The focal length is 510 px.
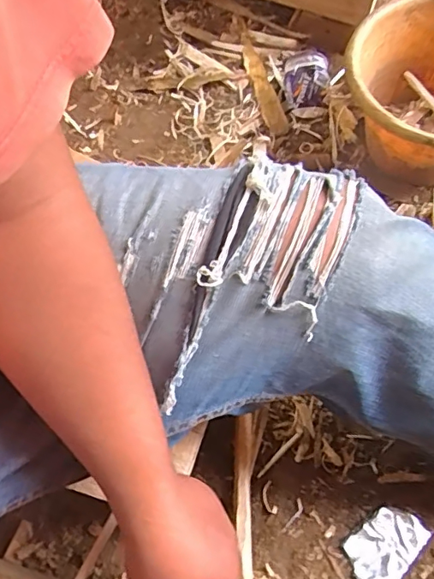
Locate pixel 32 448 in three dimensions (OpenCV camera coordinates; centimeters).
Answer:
(-13.4, 11.6, 38.0)

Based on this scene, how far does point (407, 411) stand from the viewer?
422 millimetres

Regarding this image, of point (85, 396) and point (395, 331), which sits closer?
point (85, 396)

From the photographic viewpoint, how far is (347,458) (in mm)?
581

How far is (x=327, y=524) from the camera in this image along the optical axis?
55.1 cm

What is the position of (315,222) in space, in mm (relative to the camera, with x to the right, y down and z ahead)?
(73, -50, 370)

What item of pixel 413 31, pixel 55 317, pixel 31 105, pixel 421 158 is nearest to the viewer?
pixel 31 105

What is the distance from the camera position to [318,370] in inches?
15.85

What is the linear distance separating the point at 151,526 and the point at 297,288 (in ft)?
0.638

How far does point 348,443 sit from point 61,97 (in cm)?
48.7

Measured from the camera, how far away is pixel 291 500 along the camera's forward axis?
572mm

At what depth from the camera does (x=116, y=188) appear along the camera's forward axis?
0.396 m

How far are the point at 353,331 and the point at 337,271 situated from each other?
0.168 feet

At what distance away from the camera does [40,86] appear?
0.838 feet

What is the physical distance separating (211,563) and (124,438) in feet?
0.436

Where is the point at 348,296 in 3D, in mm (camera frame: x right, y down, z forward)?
(100, 5, 378)

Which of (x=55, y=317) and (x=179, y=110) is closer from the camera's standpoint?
(x=55, y=317)

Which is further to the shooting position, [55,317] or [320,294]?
[320,294]

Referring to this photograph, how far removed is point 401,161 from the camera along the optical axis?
68.3cm

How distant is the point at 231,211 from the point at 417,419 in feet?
0.774

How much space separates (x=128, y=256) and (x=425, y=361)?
0.811 ft

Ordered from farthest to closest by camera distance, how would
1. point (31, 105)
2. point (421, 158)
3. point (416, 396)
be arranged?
point (421, 158)
point (416, 396)
point (31, 105)

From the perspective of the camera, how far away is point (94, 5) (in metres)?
0.265
